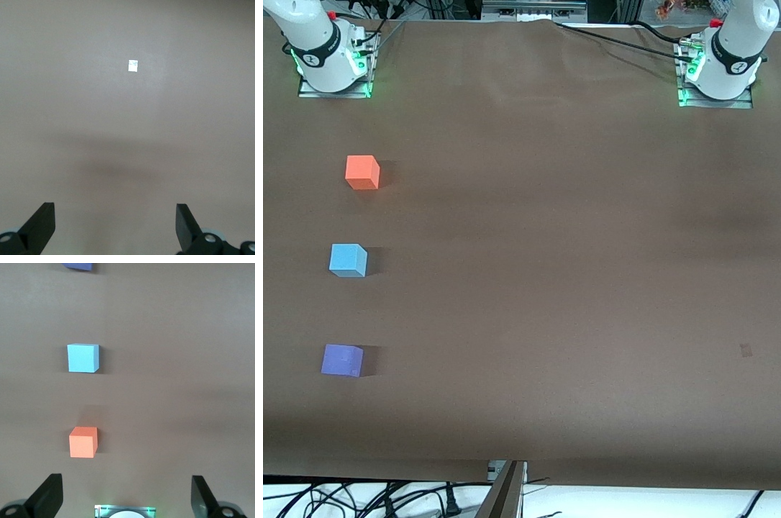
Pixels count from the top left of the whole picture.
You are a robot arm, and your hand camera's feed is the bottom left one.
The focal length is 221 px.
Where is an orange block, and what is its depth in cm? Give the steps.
Location: (82, 442)
Opposite edges: (83, 426), (83, 458)
Size in pixels = 458 - 426 = 32 px
Physical size: about 8.5 cm
Depth = focal length * physical size / size in pixels = 221 * 8.5 / 32 = 58.7 cm
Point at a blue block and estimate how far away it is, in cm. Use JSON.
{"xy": [82, 358], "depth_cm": 49.8}
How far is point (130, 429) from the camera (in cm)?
62.4
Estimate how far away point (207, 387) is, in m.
0.59
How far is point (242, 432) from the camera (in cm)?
63.4
